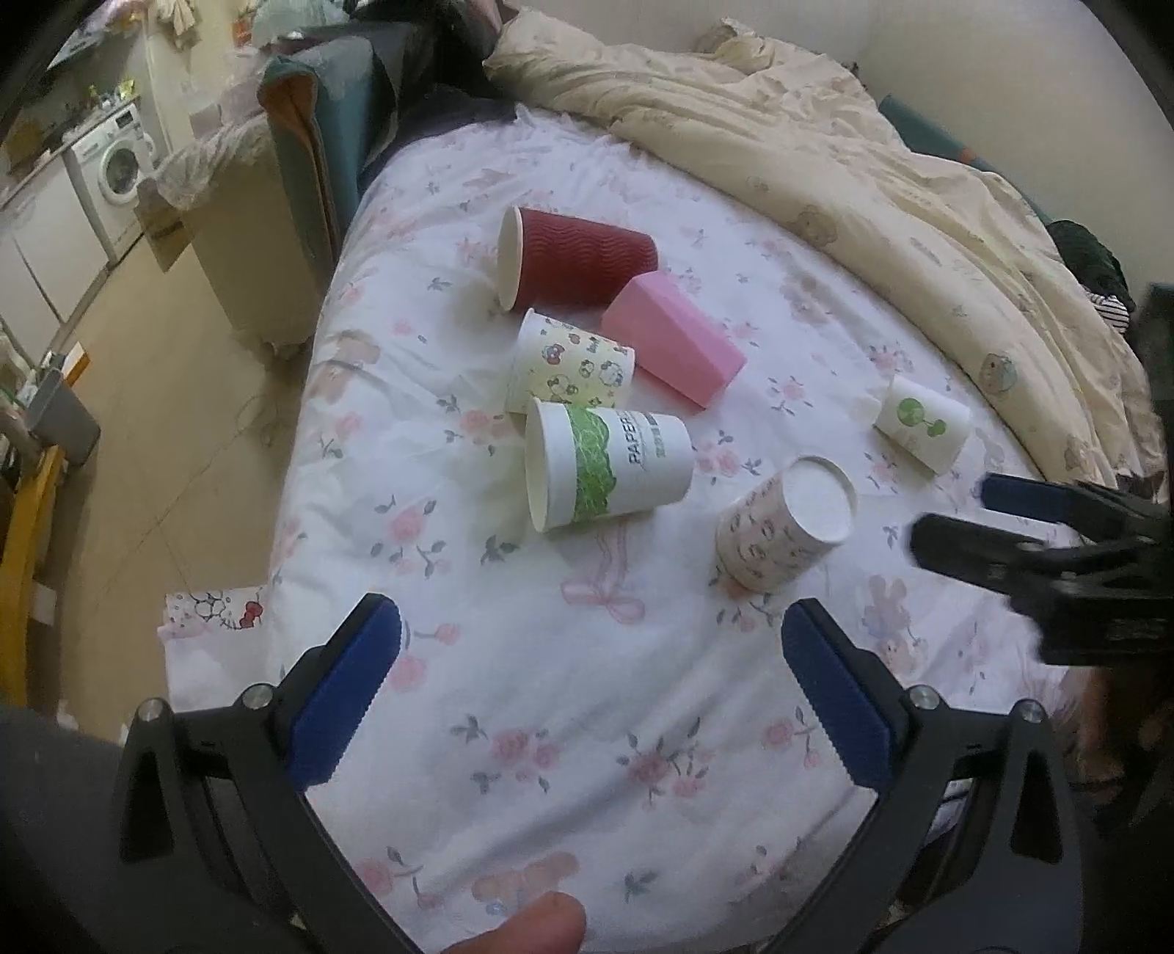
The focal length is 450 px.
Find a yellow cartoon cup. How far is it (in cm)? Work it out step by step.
Pixel: (569, 364)
Edges: (514, 361), (631, 381)
Size in the image = √((631 - 514)² + (381 - 361)²) = 119 px
Real size ≈ 6.8 cm
Depth = focal length × real size / size in the image = 450 × 6.8 / 119 = 25.7 cm
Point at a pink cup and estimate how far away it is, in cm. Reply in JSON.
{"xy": [672, 338], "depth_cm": 29.1}
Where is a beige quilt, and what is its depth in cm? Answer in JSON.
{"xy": [844, 162], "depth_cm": 57.1}
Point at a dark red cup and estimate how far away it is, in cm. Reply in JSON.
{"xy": [573, 257], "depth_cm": 30.1}
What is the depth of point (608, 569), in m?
0.25
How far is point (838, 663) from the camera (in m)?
0.08
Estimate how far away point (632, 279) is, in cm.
29.2
